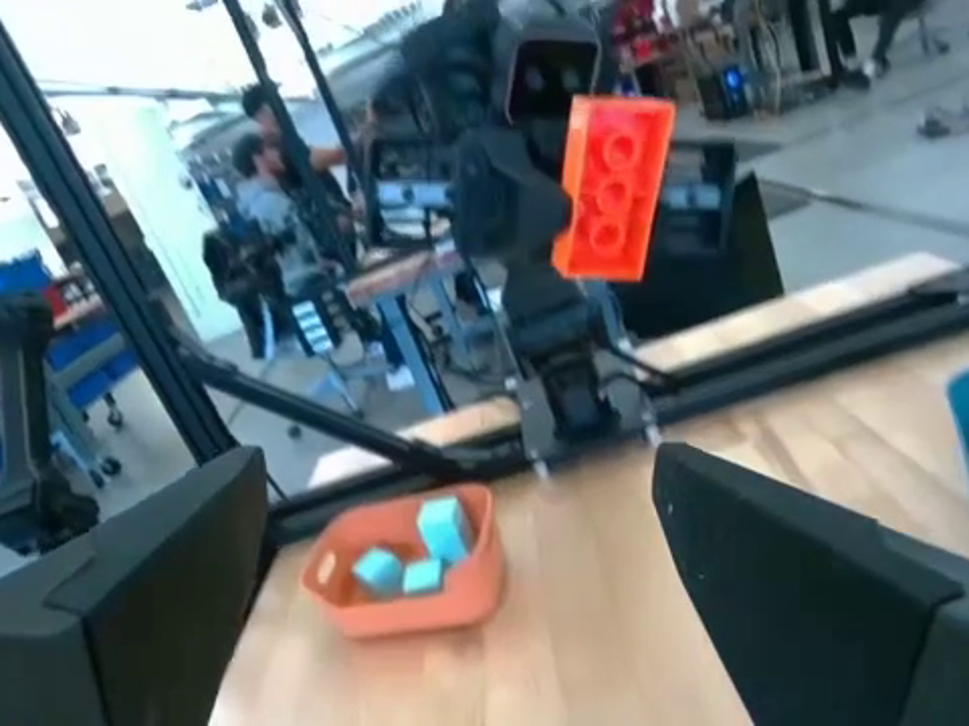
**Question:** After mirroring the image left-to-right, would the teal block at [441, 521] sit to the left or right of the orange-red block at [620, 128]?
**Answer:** right

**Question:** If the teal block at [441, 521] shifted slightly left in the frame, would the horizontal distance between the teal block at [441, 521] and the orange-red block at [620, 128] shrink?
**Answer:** no

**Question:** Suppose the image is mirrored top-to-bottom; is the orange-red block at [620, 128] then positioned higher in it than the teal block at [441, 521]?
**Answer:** no

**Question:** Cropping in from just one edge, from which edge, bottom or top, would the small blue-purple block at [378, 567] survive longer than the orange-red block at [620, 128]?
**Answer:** top

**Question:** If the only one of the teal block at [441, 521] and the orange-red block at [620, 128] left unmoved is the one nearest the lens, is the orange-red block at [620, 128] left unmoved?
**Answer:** yes

